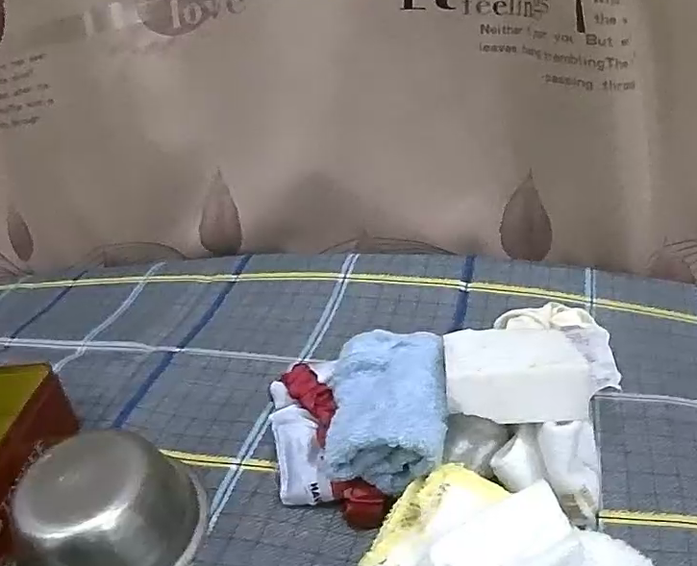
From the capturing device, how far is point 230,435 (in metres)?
0.360

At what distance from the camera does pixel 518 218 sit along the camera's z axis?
1.625 feet

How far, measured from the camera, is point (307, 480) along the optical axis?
11.76 inches

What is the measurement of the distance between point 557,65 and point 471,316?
0.680ft

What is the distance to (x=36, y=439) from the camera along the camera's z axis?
0.332m

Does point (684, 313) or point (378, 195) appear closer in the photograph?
point (684, 313)

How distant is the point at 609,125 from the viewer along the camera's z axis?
1.381ft

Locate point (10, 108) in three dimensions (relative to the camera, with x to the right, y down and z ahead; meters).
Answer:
(-0.351, -0.208, 0.540)

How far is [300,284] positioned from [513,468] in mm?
288

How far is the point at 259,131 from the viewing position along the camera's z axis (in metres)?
0.516

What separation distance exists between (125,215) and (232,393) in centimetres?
29.0

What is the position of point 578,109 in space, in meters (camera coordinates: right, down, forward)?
(0.172, -0.143, 0.423)

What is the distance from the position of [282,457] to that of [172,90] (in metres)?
0.361

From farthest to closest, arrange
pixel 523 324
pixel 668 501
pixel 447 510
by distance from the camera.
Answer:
1. pixel 523 324
2. pixel 668 501
3. pixel 447 510

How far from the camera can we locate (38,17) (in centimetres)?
47.6

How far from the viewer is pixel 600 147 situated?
0.437 meters

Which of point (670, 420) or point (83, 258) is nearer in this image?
point (670, 420)

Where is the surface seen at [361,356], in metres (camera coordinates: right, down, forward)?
(0.008, 0.042, 0.335)

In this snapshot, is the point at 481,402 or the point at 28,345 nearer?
the point at 481,402

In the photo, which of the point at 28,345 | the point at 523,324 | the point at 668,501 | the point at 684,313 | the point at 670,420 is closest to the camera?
the point at 668,501

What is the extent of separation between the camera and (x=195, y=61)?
0.495 meters

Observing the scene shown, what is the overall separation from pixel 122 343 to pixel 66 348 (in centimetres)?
6.1

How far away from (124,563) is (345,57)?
40.4 cm
